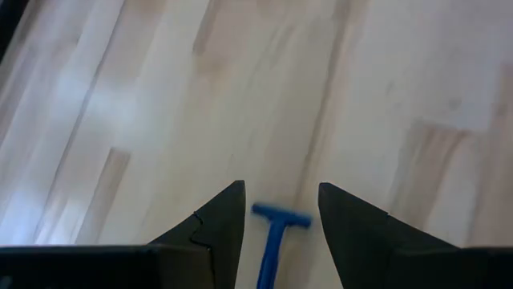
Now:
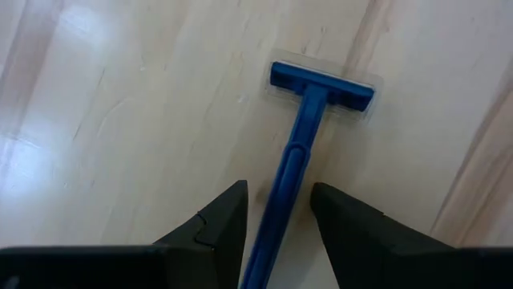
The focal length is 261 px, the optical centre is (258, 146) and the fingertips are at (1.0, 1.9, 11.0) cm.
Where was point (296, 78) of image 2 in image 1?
[266, 211]
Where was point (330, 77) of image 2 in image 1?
[286, 210]
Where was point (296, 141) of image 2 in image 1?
[269, 251]
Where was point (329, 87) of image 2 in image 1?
[285, 217]
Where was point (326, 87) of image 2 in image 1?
[283, 217]
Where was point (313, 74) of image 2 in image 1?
[276, 207]
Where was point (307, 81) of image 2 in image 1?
[273, 213]
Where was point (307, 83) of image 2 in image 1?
[273, 215]
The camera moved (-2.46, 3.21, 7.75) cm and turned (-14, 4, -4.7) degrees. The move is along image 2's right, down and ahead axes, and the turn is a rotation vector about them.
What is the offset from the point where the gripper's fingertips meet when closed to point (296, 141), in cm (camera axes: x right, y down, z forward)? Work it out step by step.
In image 1: (269, 251)
Lens distortion: small
Corrected for the turn = (269, 251) rotated by (14, -4, 4.7) degrees = (245, 182)
Disparity in x = 245 - 296 = -51 px
Pixels from centre = 245 - 258 = -13 px
Depth = (focal length · move right - pixels from centre · move ahead) / disparity = (261 · (-2.46) - (-13) · 7.75) / (-51) = (-642.06 - (-100.75)) / (-51) = -541.31 / (-51) = 10.6 cm
Right of the camera = (x - centre x) · depth / focal length = (296 - 258) · 10.6 / 261 = 1.5 cm
Down from the camera = (y - centre y) · depth / focal length = (141 - 146) · 10.6 / 261 = -0.2 cm
Offset = (right, down, depth) - fingertips = (1.5, -0.2, 10.6) - (1.0, 1.9, 11.0) = (0.5, -2.1, -0.4) cm
Would closing now pinch that exact spot? no
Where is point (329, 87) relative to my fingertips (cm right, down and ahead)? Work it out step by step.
In image 1: (285, 217)
Lens distortion: small
Corrected for the turn = (285, 217) rotated by (14, -4, 4.7) degrees = (263, 153)
Disparity in x = 263 - 329 = -66 px
Pixels from centre = 263 - 258 = 5 px
Depth = (focal length · move right - pixels from centre · move ahead) / disparity = (261 · (-2.46) - 5 · 7.75) / (-66) = (-642.06 - 38.75) / (-66) = -680.81 / (-66) = 10.3 cm
Right of the camera = (x - centre x) · depth / focal length = (329 - 258) · 10.3 / 261 = 2.8 cm
Down from the camera = (y - centre y) · depth / focal length = (87 - 146) · 10.3 / 261 = -2.3 cm
Offset = (right, down, depth) - fingertips = (2.8, -2.3, 10.3) - (1.0, 1.9, 11.0) = (1.8, -4.2, -0.7) cm
Would closing now pinch that exact spot? no
